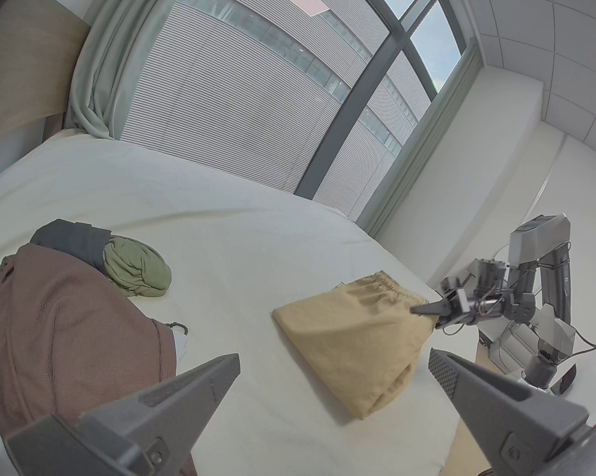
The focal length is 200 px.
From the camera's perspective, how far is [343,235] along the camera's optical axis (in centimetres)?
115.4

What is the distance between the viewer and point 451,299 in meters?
0.308

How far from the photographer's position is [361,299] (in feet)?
1.225

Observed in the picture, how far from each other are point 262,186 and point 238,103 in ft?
1.753

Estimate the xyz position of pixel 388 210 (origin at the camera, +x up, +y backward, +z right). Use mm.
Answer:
(302, -2042, 953)

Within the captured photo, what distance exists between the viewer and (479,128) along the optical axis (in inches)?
58.78

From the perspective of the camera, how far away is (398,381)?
0.797 feet

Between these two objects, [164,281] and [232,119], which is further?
[232,119]

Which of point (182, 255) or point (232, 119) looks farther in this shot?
point (232, 119)

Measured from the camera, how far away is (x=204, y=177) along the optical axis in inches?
35.39

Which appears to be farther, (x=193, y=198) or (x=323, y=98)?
(x=323, y=98)

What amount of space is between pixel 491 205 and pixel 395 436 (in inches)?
100.00

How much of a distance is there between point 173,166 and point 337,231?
89.2cm

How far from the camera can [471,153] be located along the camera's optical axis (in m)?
1.566

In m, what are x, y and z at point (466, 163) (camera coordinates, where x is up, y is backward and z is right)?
(0.802, -1.601, 1.685)

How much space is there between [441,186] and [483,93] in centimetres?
128.2

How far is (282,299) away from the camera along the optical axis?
0.438 meters

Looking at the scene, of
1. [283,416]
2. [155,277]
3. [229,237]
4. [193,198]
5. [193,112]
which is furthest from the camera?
[193,112]

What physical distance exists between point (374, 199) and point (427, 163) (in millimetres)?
790

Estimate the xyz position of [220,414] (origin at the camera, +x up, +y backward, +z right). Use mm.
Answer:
(-209, -192, -102)

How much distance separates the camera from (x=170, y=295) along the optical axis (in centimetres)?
31.4

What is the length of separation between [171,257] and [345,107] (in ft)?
5.205

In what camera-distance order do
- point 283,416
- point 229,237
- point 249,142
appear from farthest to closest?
point 249,142
point 229,237
point 283,416
